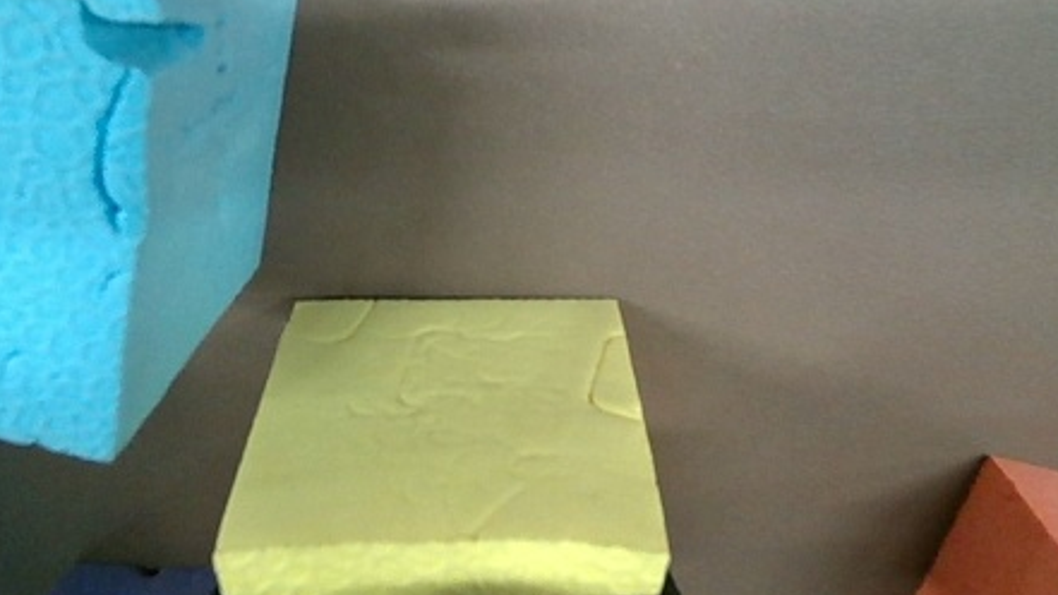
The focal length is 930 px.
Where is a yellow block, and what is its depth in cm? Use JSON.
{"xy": [440, 560], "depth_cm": 11.7}
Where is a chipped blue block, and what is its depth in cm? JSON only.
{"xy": [13, 97], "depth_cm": 10.2}
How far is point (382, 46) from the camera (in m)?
0.159
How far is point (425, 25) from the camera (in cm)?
15.8
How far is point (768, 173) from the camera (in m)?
0.164
